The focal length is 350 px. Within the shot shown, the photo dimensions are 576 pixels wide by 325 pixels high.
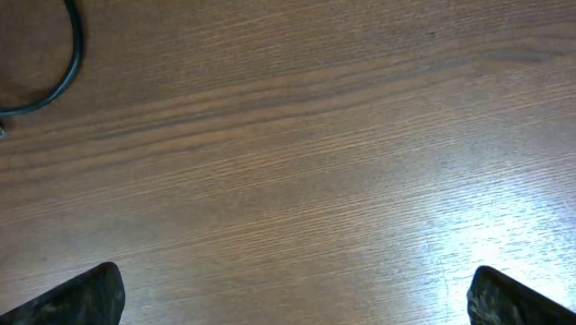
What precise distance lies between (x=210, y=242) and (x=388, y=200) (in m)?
0.14

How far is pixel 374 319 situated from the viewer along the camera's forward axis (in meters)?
0.28

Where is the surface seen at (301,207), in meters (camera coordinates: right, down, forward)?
(0.010, 0.033, 0.260)

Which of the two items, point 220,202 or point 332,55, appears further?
point 220,202

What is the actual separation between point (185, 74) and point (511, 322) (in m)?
0.23

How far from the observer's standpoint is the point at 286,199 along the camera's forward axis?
0.26m

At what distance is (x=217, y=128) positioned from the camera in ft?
0.82

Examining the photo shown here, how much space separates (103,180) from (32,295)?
0.367 ft

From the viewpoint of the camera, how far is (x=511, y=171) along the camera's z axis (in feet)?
0.83

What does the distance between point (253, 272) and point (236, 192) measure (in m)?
0.06

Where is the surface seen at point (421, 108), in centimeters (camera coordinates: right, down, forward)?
(9.4, -3.8, 24.5)

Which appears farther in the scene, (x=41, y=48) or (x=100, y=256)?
(x=100, y=256)

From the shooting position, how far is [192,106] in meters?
0.25

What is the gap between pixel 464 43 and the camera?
23.6cm

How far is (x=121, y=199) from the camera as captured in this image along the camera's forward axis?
26.0 centimetres

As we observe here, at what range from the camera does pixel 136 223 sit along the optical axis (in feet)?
0.86

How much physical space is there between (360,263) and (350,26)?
171mm

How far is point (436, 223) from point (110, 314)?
23.1cm

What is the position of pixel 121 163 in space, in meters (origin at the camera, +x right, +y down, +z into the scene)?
(-0.119, 0.000, 0.255)

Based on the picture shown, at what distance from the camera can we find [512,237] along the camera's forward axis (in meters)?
0.26
